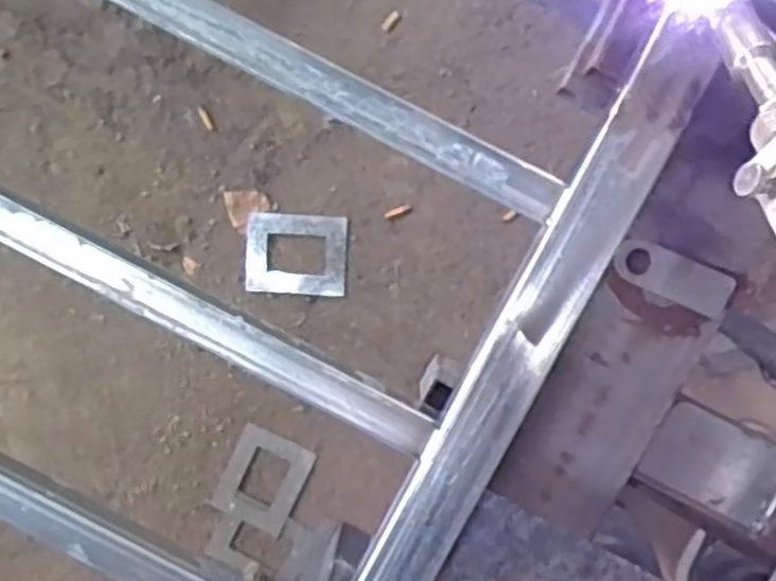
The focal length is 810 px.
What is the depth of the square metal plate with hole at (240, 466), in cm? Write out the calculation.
Edges: (284, 438), (243, 521)
Physical size ≈ 14.6 cm
Size in the image = √((284 - 243)² + (521 - 438)²) = 93 px
Depth = focal length · physical size / size in the image = 810 · 14.6 / 93 = 127.2 cm
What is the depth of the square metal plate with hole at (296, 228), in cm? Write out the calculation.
Edges: (245, 254), (346, 254)
Physical size ≈ 15.4 cm
Size in the image = 346 - 245 = 101 px
Depth = focal length · physical size / size in the image = 810 · 15.4 / 101 = 123.5 cm
